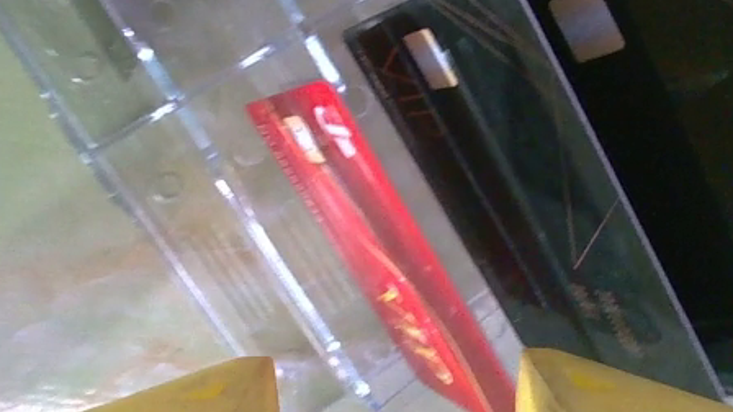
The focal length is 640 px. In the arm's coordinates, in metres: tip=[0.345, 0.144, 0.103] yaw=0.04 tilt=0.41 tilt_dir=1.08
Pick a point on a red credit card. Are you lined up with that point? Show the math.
Red credit card: at (313, 138)
Where the gripper would land: (325, 239)
Offset right in the picture ≈ -0.008 m
Offset up in the picture ≈ 0.033 m
Picture right, in the arm's axes = (cos(yaw), sin(yaw)) = (cos(0.04), sin(0.04)) = (0.999, 0.040)
Picture up, in the arm's axes = (-sin(yaw), cos(yaw)) = (-0.040, 0.999)
Move = offset right · picture right + offset up · picture up = -0.008 · (0.999, 0.040) + 0.033 · (-0.040, 0.999) = (-0.009, 0.033) m
New position = tip + move = (0.345, 0.144) + (-0.009, 0.033) = (0.336, 0.177) m
Distance to move = √((-0.009)² + 0.033²) = 0.034 m
Lined up (within 0.02 m)? 0.034 ≥ 0.02, so no
